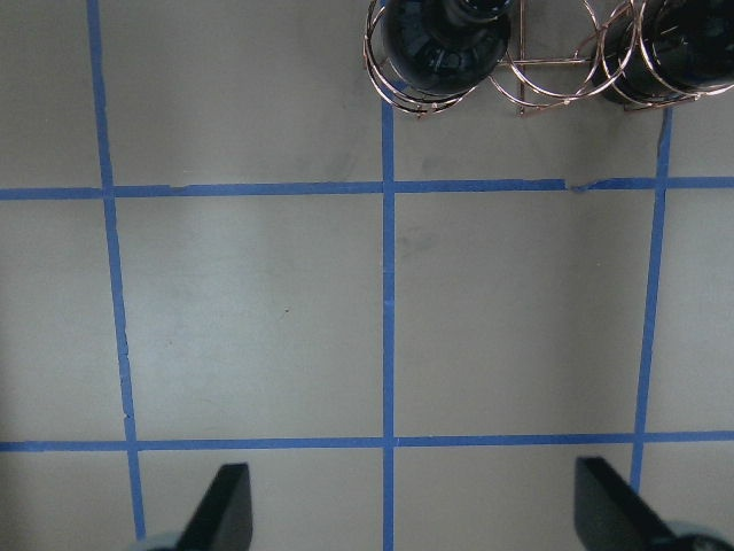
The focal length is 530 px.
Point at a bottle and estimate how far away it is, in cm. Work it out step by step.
Pixel: (444, 45)
Edge pixels: (384, 47), (506, 47)
Apparent size = 506 − 384 = 122 px
Actual size ≈ 6.7 cm
Depth = focal length × actual size / apparent size = 530 × 6.7 / 122 = 29.1 cm
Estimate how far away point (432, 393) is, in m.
0.49
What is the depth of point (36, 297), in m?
0.48
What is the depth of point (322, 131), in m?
0.45
